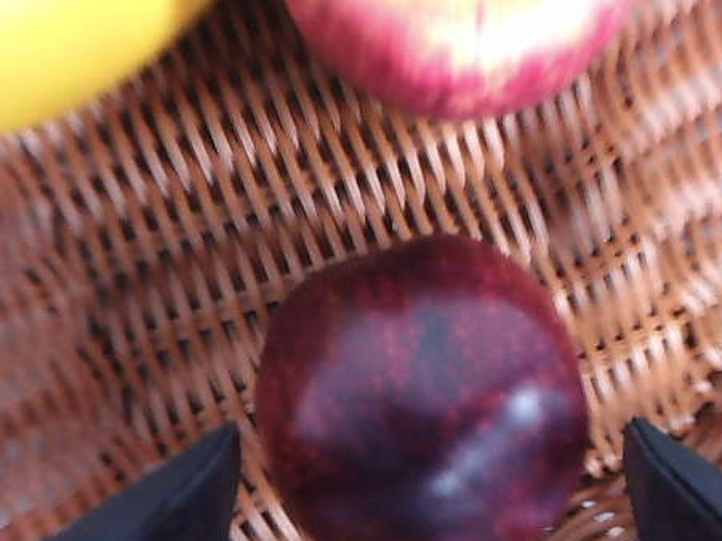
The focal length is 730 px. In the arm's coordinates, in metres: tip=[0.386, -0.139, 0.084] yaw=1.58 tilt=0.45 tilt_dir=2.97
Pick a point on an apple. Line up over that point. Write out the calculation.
Apple: at (420, 404)
Spot straight below the gripper: (440, 443)
Offset right in the image: about -0.004 m
Offset up in the image: about 0.008 m
Image right, in the arm's axes = (cos(yaw), sin(yaw)) = (cos(1.58), sin(1.58)) = (-0.009, 1.000)
Image up, in the arm's axes = (-sin(yaw), cos(yaw)) = (-1.000, -0.009)
Move = offset right * image right + offset up * image up = -0.004 * (-0.009, 1.000) + 0.008 * (-1.000, -0.009) = (-0.008, -0.004) m
Goal = tip + move = (0.386, -0.139) + (-0.008, -0.004) = (0.378, -0.143) m
Length of the move = sqrt((-0.008)^2 + (-0.004)^2) = 0.009 m
Lined up before moving (within 0.02 m)? 0.009 < 0.02, so yes
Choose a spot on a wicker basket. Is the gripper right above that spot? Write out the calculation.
Wicker basket: at (719, 202)
Spot straight below the gripper: (440, 443)
Offset right in the image: about 0.064 m
Offset up in the image: about 0.047 m
Image right, in the arm's axes = (cos(yaw), sin(yaw)) = (cos(1.58), sin(1.58)) = (-0.009, 1.000)
Image up, in the arm's axes = (-sin(yaw), cos(yaw)) = (-1.000, -0.009)
Move = offset right * image right + offset up * image up = 0.064 * (-0.009, 1.000) + 0.047 * (-1.000, -0.009) = (-0.048, 0.064) m
Goal = tip + move = (0.386, -0.139) + (-0.048, 0.064) = (0.338, -0.075) m
Length of the move = sqrt((-0.048)^2 + 0.064^2) = 0.080 m
Lined up (within 0.02 m)? 0.080 >= 0.02, so no
